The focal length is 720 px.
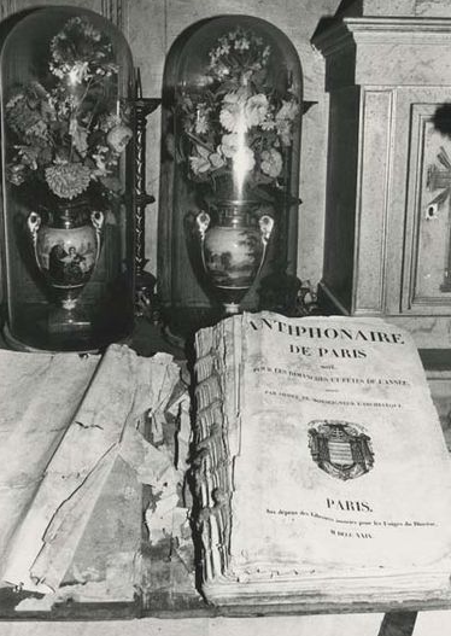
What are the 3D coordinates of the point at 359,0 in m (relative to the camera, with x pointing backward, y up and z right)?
(-1.28, 0.57, 0.24)

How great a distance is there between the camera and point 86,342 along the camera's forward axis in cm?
133

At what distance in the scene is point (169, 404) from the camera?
935 millimetres

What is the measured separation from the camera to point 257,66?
1.48 meters

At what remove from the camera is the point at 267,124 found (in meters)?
1.32

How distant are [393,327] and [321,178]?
838 mm

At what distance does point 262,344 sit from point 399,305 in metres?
0.58

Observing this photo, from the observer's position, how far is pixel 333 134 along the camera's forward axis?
63.7 inches

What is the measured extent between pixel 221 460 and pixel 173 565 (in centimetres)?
11

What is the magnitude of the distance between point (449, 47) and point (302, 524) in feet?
3.13

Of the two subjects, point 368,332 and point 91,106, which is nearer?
point 368,332

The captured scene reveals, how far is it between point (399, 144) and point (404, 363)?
0.60 metres

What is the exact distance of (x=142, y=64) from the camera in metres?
1.64

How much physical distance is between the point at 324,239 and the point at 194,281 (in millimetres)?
328

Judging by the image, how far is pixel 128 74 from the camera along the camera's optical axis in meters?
1.54

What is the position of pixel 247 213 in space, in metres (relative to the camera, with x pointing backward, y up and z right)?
(-1.34, 0.20, 0.04)

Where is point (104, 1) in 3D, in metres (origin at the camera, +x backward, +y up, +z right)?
(-1.60, 0.72, -0.28)

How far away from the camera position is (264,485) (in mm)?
713

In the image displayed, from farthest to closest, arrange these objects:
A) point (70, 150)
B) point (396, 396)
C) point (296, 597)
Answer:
point (70, 150) > point (396, 396) > point (296, 597)

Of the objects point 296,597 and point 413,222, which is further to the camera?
point 413,222

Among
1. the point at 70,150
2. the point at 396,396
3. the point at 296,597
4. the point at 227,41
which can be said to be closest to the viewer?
the point at 296,597

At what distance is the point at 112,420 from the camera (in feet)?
2.84

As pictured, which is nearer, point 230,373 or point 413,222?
point 230,373
